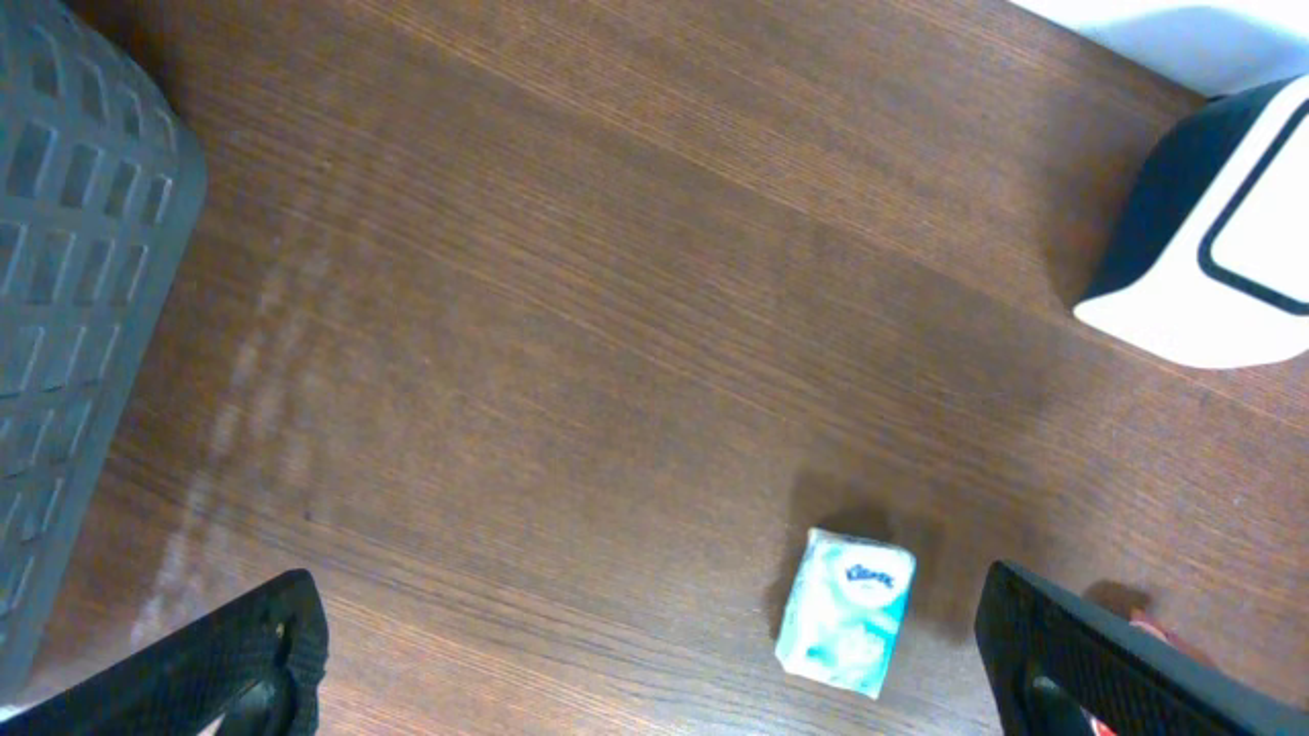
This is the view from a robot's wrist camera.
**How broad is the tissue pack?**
Around 2.2 in.

